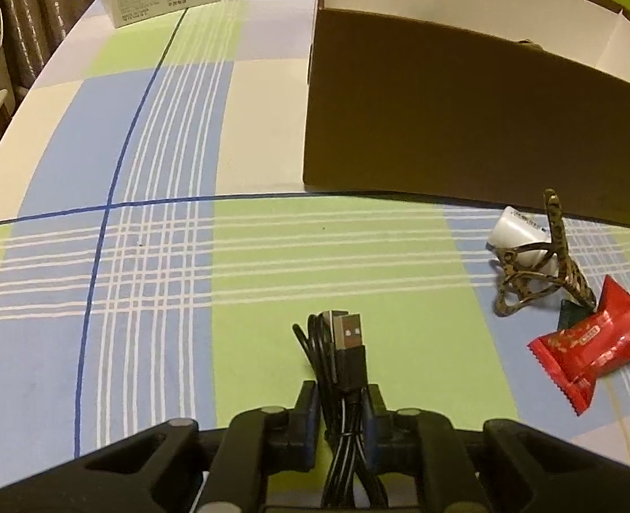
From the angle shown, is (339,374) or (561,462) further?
(339,374)

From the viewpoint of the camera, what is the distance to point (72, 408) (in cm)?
17.5

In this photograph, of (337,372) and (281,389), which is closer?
(337,372)

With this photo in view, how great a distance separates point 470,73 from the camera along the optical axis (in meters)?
0.188

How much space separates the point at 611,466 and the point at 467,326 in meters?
0.160

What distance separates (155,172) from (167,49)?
0.605ft

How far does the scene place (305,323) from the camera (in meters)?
0.213

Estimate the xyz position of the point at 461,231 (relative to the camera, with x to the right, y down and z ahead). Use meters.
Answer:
(0.092, -0.017, 0.256)

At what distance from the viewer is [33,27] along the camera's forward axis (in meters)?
1.037

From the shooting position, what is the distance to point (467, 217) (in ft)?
0.868

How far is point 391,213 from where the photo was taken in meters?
0.260

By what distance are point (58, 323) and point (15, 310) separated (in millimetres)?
37

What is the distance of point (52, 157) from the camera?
274 millimetres

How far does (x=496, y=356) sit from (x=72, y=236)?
0.854 ft

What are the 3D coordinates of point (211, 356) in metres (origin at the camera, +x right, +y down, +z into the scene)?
(-0.051, 0.048, 0.198)

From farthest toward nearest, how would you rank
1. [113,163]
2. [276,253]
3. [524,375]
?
1. [113,163]
2. [276,253]
3. [524,375]

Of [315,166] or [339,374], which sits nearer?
[339,374]

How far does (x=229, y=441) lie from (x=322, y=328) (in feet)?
0.243

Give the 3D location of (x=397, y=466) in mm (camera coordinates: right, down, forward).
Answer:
(20, 51, 92)

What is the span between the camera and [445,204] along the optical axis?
269 mm

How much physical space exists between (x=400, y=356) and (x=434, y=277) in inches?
2.18

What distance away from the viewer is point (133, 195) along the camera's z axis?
256 mm

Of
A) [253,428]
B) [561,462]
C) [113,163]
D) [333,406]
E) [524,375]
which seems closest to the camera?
[561,462]
